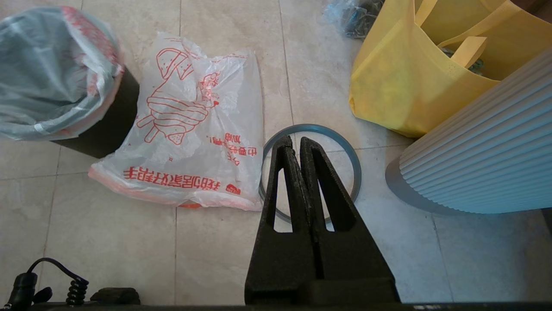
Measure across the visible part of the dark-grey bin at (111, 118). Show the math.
True size: about 17.8 cm
Endpoints: (78, 151), (138, 92)
Apparent size = sqrt((138 - 78)^2 + (151 - 92)^2) = 84 px
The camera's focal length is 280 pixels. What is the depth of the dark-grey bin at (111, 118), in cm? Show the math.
Distance from the camera = focal length * true size / apparent size = 280 * 17.8 / 84 = 59.3 cm
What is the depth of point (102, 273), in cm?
62.5
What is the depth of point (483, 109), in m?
0.367
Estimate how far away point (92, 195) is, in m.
0.675
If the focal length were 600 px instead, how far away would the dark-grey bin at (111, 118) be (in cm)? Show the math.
Distance from the camera = focal length * true size / apparent size = 600 * 17.8 / 84 = 127.1 cm
